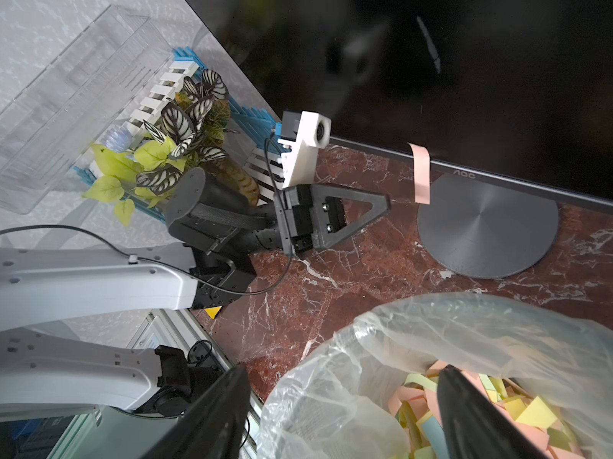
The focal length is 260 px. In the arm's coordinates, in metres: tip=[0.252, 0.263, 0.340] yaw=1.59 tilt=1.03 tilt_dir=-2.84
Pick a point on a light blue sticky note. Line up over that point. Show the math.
Light blue sticky note: pixel (432, 429)
Going straight down, the gripper lands at: (445, 383)
Offset right in the picture ≈ -0.013 m
Offset up in the picture ≈ -0.042 m
Picture right, in the arm's axes = (cos(yaw), sin(yaw)) = (cos(1.59), sin(1.59)) = (-0.019, 1.000)
Picture up, in the arm's axes = (-sin(yaw), cos(yaw)) = (-1.000, -0.019)
Move = offset right * picture right + offset up * picture up = -0.013 * (-0.019, 1.000) + (-0.042) * (-1.000, -0.019) = (0.042, -0.012) m
New position = tip + move = (0.252, 0.263) + (0.042, -0.012) = (0.294, 0.251) m
Distance to move = sqrt(0.042^2 + (-0.012)^2) = 0.044 m
Already lined up (within 0.02 m)? 0.044 >= 0.02, so no
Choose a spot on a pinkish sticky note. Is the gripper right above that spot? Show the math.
Pinkish sticky note: pixel (422, 160)
Going straight down, the gripper lands at: (445, 383)
Offset right in the picture ≈ 0.033 m (measured parallel to the ground, though from here the point appears left of the landing spot)
Offset up in the picture ≈ 0.207 m
Picture right, in the arm's axes = (cos(yaw), sin(yaw)) = (cos(1.59), sin(1.59)) = (-0.019, 1.000)
Picture up, in the arm's axes = (-sin(yaw), cos(yaw)) = (-1.000, -0.019)
Move = offset right * picture right + offset up * picture up = 0.033 * (-0.019, 1.000) + 0.207 * (-1.000, -0.019) = (-0.208, 0.029) m
New position = tip + move = (0.252, 0.263) + (-0.208, 0.029) = (0.044, 0.292) m
Distance to move = sqrt((-0.208)^2 + 0.029^2) = 0.210 m
Lined up (within 0.02 m)? 0.210 >= 0.02, so no
